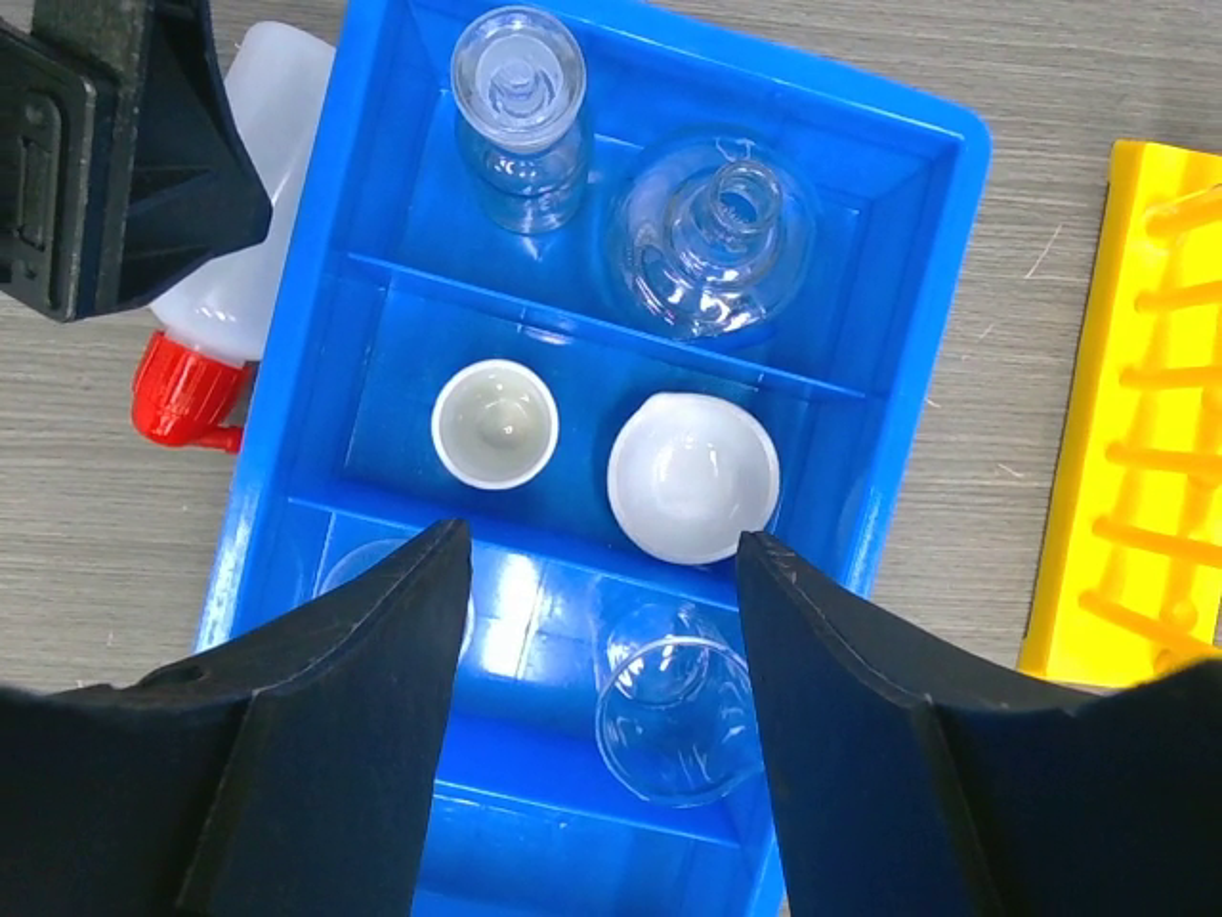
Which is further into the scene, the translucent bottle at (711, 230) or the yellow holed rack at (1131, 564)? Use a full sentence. Out of the translucent bottle at (711, 230) and the yellow holed rack at (1131, 564), the one further from the camera is the yellow holed rack.
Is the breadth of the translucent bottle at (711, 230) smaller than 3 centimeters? no
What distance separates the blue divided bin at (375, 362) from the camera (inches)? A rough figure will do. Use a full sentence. The camera sees the blue divided bin at (375, 362) at a depth of 12 inches.
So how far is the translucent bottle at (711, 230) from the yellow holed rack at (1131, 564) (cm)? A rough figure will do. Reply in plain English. Straight-line distance, the translucent bottle at (711, 230) to the yellow holed rack at (1131, 564): 24 centimeters.
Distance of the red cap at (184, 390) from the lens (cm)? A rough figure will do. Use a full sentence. Measured from the camera, the red cap at (184, 390) is 26 centimeters away.
